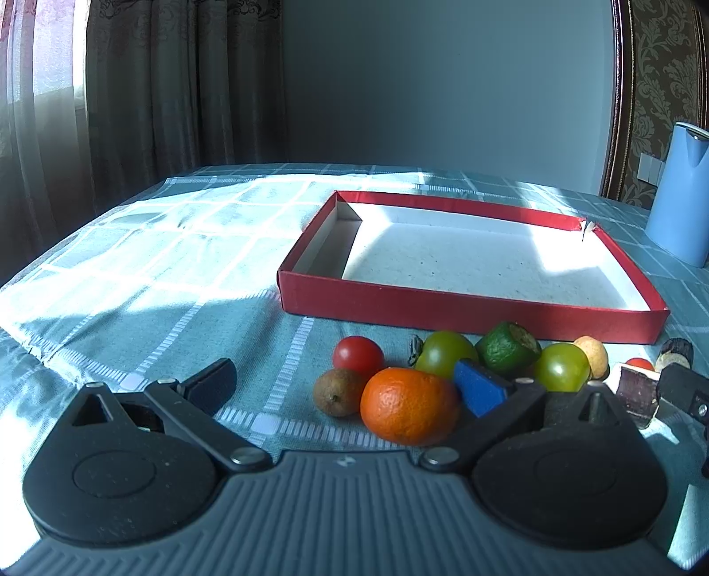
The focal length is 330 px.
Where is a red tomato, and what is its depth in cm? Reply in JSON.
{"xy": [360, 355], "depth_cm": 17.1}
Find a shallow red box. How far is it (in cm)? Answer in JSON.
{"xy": [368, 258], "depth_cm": 29.6}
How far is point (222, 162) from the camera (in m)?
0.97
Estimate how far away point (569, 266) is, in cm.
29.2
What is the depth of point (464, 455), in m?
0.06
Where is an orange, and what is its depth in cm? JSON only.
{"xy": [407, 406], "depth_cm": 12.7}
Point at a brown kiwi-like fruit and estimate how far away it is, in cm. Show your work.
Pixel: (338, 391)
Edges: (331, 416), (344, 368)
Size in pixels = sqrt((344 - 331)^2 + (416 - 368)^2) = 50 px
Real size: about 2.4 cm
Depth = focal length * real size / size in pixels = 330 * 2.4 / 50 = 15.8 cm
